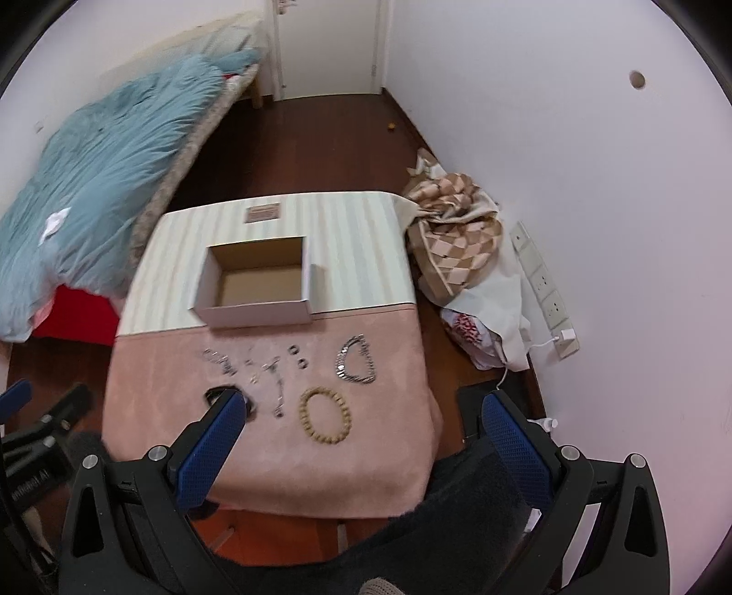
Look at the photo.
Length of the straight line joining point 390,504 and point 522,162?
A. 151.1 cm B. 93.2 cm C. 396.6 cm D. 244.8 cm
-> B
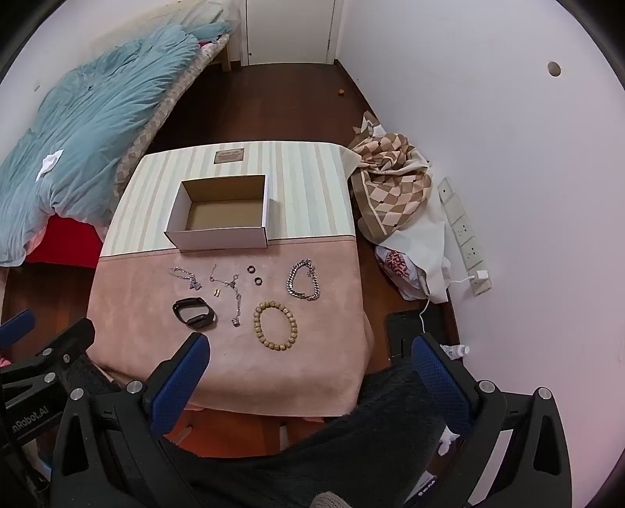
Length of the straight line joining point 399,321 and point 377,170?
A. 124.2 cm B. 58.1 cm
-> B
